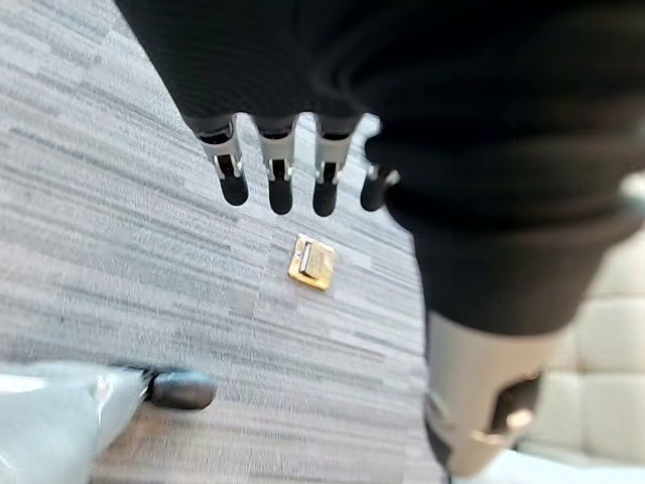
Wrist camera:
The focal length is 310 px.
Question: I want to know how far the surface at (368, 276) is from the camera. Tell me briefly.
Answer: From the lens, the surface at (368, 276) is about 82.1 centimetres away.

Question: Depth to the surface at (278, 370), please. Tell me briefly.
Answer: The surface at (278, 370) is at a depth of 66.6 centimetres.

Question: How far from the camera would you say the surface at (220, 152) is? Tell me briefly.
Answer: From the viewpoint of this photo, the surface at (220, 152) is 13.7 centimetres away.

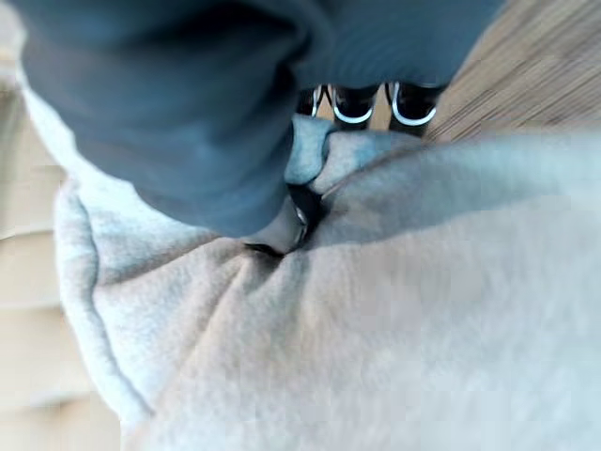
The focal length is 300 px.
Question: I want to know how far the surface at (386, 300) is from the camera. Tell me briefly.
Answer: From the lens, the surface at (386, 300) is about 8.6 centimetres away.

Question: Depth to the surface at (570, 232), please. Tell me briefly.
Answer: The surface at (570, 232) is at a depth of 7.9 centimetres.

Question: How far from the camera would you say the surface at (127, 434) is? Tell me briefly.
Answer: From the viewpoint of this photo, the surface at (127, 434) is 8.0 centimetres away.

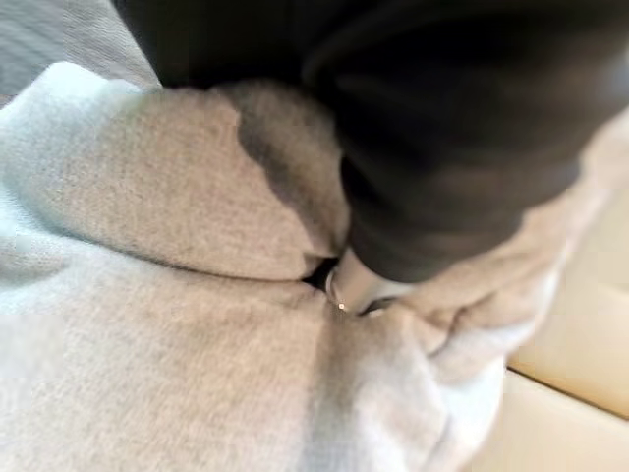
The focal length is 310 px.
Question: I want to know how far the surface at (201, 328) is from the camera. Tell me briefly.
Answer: From the lens, the surface at (201, 328) is about 7.8 centimetres away.

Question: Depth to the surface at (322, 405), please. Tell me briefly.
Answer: The surface at (322, 405) is at a depth of 8.6 centimetres.

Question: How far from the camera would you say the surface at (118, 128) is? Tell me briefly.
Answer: From the viewpoint of this photo, the surface at (118, 128) is 6.9 centimetres away.

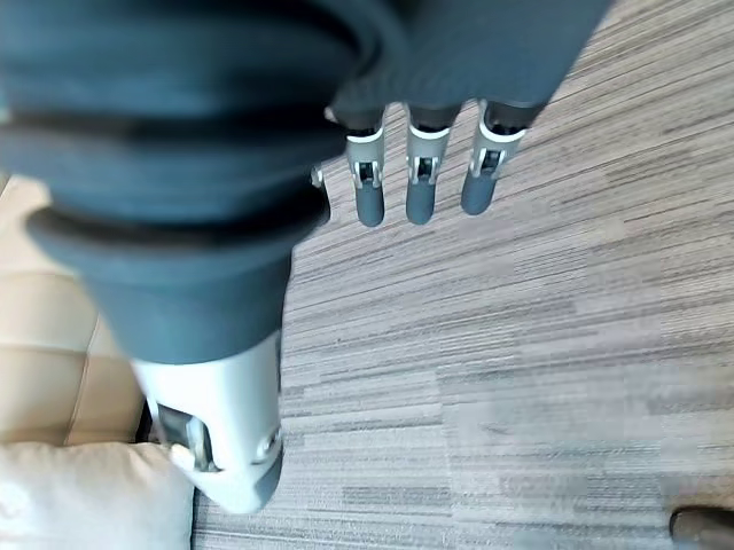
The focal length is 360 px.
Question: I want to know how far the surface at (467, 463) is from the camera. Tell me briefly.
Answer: From the lens, the surface at (467, 463) is about 59.9 centimetres away.

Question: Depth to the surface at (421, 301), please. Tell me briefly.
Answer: The surface at (421, 301) is at a depth of 72.1 centimetres.

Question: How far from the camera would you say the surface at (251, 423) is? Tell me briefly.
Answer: From the viewpoint of this photo, the surface at (251, 423) is 8.8 centimetres away.

